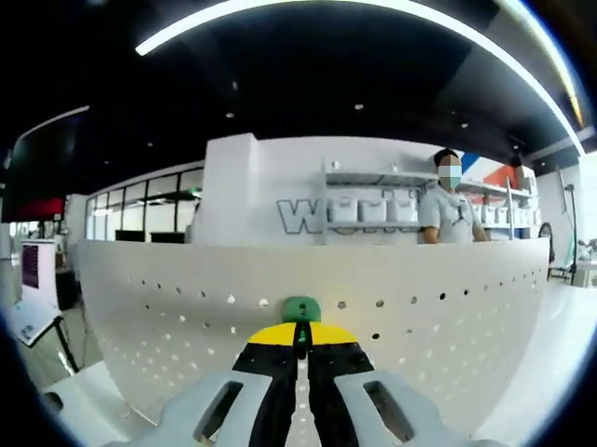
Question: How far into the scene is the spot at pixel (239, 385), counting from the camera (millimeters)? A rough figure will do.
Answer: Depth: 49 millimetres.

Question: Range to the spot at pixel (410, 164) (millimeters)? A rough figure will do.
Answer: That's 2467 millimetres.

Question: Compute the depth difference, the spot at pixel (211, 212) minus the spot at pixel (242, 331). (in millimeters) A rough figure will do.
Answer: It's 2325 millimetres farther away.

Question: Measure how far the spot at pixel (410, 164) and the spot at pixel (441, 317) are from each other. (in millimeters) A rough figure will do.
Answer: Around 2972 millimetres.

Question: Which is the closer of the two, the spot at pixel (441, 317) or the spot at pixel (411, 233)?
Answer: The spot at pixel (441, 317) is the nearer one.

